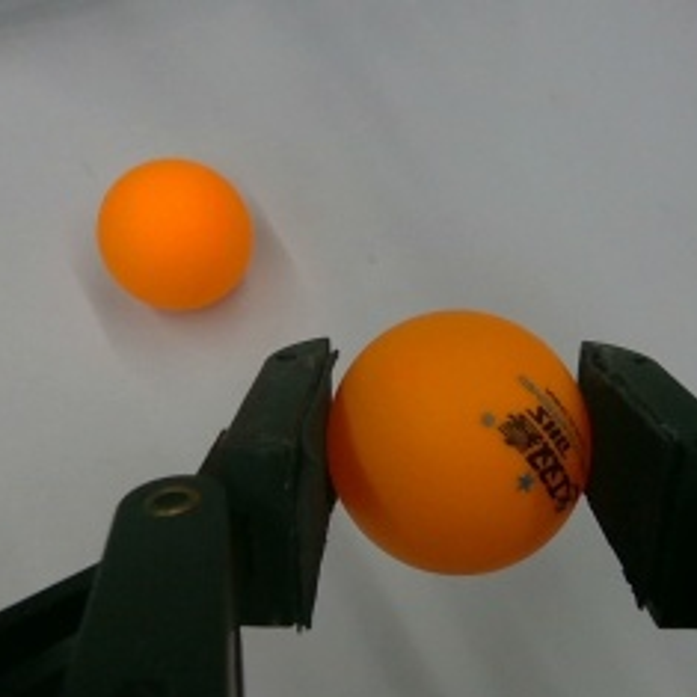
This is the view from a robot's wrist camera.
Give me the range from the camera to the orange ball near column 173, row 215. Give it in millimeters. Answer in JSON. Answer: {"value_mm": 156}
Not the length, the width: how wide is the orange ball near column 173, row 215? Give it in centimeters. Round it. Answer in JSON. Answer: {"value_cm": 4}
